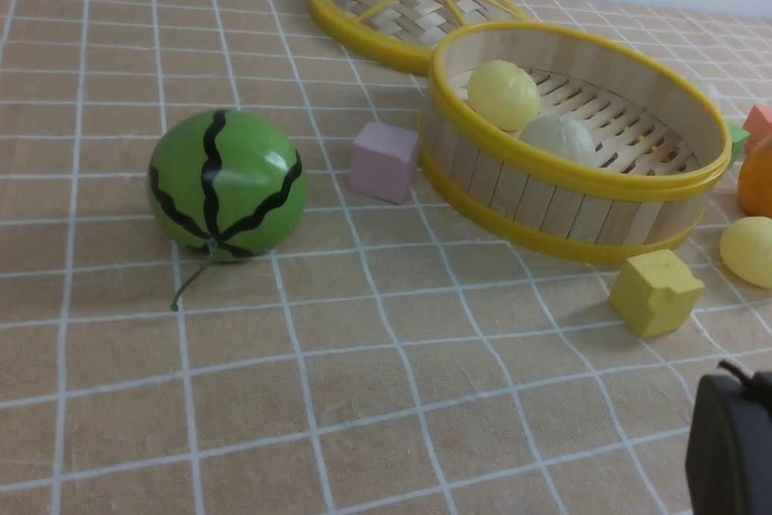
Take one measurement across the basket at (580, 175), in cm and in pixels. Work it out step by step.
Physical span ≈ 19.1 cm
Edges: (430, 96), (708, 193)
Apparent span = √((708 − 430)² + (193 − 96)²) = 294 px
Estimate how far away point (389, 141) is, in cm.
42.1
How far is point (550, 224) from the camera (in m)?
0.42
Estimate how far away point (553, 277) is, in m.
0.41
